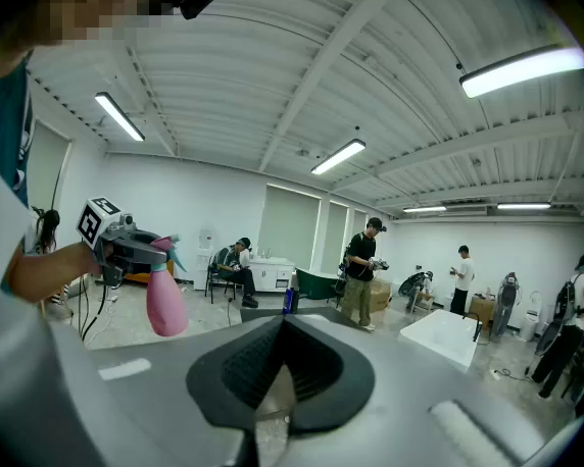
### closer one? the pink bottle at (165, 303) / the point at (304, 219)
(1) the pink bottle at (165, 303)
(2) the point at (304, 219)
1

